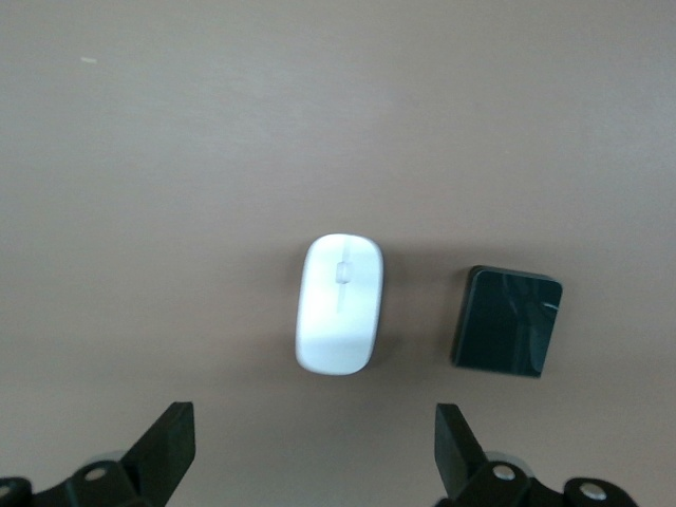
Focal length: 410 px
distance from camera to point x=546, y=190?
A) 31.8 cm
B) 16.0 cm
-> A) 31.8 cm
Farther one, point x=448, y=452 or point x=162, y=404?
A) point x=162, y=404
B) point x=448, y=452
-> A) point x=162, y=404
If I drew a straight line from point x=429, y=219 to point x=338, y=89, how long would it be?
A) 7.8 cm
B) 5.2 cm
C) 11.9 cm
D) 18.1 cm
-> C) 11.9 cm
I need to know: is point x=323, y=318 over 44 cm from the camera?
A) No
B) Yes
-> A) No
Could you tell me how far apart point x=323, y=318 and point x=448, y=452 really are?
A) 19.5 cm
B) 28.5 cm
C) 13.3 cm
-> A) 19.5 cm
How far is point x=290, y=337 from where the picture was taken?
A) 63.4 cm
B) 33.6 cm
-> B) 33.6 cm
